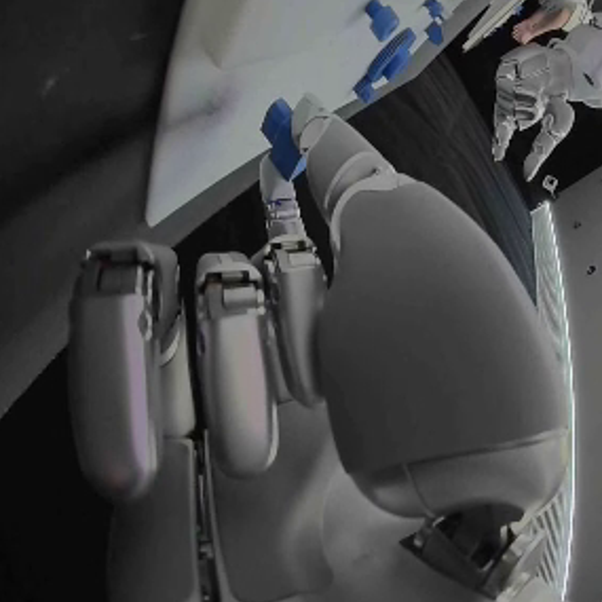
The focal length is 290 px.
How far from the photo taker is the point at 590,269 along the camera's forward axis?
1404mm

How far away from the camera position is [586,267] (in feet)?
4.743

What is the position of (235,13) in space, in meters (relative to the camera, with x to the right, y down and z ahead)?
(-0.020, -0.059, 0.058)

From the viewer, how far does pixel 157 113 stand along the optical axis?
0.319ft

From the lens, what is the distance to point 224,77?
100 millimetres

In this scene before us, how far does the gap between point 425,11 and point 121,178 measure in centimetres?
24.6

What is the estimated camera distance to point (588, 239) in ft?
4.958

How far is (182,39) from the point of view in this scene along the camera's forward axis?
0.070m

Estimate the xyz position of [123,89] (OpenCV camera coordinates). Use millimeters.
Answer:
(-61, -51, 74)

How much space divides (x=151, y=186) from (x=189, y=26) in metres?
0.082

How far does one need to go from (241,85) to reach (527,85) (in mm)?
329

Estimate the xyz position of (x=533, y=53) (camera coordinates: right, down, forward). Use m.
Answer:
(0.278, -0.229, 0.207)

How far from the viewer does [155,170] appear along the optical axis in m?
0.122

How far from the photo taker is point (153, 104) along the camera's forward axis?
9.1cm

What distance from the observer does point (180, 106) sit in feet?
0.317

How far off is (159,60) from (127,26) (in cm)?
2.0
